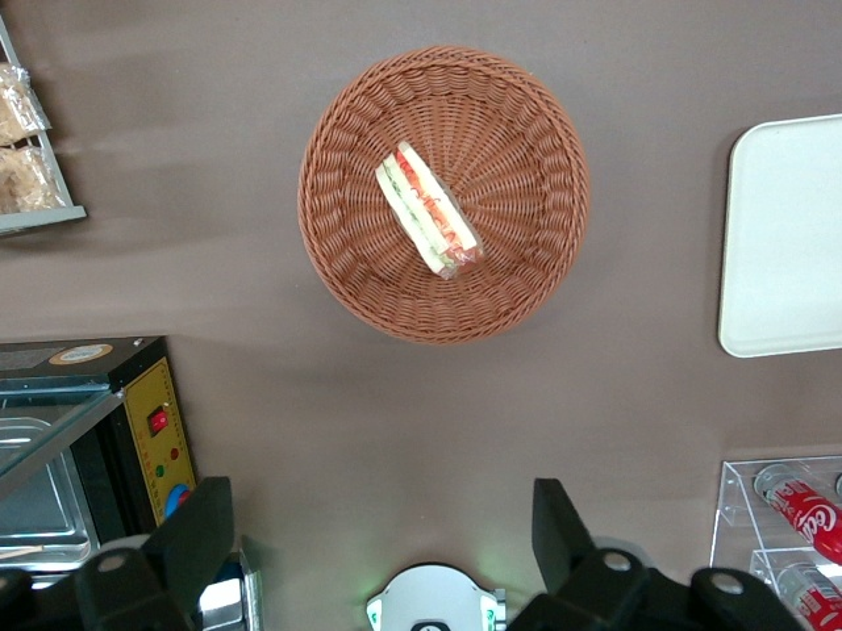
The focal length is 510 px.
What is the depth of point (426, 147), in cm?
53.1
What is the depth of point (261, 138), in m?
0.545
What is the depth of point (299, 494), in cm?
68.7
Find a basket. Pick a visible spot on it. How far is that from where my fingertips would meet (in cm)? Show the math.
Where the fingertips would meet: at (386, 485), depth ~ 16.3 cm
Basket: at (490, 130), depth ~ 52.6 cm
Ahead = object depth - fingertip depth = 52.6 - 16.3 = 36.3 cm
Right of the fingertips ~ 8.0 cm
Down from the fingertips ~ -25.0 cm
Straight-line distance = sqrt(ahead**2 + right**2 + down**2) = sqrt(36.3**2 + 8.0**2 + (-25.0)**2) = 44.8 cm
